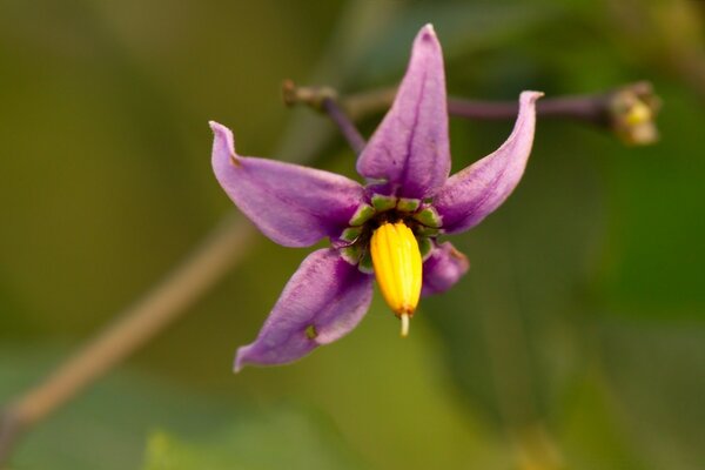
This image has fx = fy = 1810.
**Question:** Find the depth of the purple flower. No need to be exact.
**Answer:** 10 centimetres

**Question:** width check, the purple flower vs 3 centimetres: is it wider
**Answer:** no

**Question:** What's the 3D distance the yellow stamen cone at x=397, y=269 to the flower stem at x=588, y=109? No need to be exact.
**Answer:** 2 centimetres

